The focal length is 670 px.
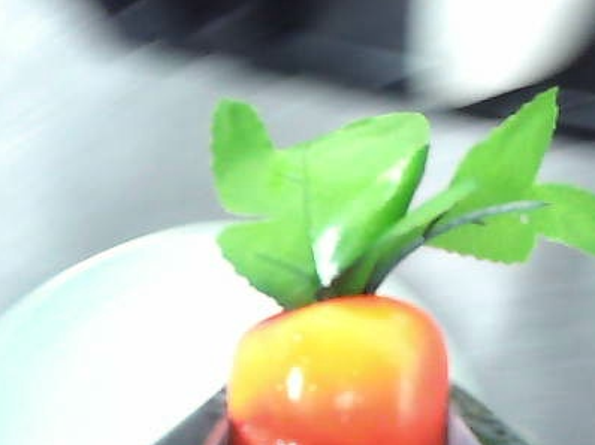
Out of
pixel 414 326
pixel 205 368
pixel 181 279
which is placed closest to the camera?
pixel 414 326

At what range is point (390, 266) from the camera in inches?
4.66

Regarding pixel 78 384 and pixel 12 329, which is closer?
pixel 78 384

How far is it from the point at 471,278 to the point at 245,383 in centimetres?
16.2

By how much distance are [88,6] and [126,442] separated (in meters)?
0.211

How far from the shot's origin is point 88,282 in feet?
0.984

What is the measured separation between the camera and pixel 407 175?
122 mm

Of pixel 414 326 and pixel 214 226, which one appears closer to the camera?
pixel 414 326

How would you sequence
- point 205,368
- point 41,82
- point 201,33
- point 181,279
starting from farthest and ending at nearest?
point 41,82
point 201,33
point 181,279
point 205,368

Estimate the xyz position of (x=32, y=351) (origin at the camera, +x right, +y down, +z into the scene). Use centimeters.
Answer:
(-11.2, 5.5, 29.2)

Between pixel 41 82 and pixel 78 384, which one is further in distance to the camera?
pixel 41 82

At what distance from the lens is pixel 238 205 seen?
13.2 centimetres

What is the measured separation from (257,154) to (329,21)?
190 millimetres

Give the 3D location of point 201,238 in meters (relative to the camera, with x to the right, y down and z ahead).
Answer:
(-0.041, 0.007, 0.294)

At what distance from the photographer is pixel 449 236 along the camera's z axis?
12.8 cm

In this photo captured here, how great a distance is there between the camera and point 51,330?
294mm

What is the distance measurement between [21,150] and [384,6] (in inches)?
7.48

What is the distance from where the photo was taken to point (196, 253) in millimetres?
291

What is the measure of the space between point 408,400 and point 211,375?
0.570ft

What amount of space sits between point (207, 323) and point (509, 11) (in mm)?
175

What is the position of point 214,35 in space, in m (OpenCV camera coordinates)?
(-0.037, -0.085, 0.317)

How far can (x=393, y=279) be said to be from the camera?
0.261 m

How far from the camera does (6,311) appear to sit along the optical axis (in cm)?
30.6
